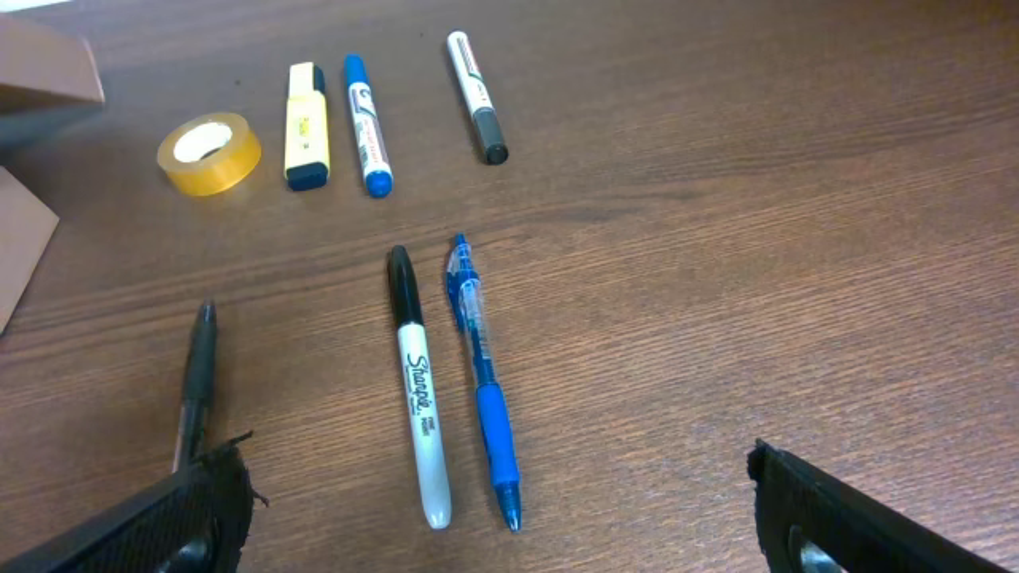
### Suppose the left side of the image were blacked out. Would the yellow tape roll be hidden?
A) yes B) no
A

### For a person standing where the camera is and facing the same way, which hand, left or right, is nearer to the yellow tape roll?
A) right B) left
B

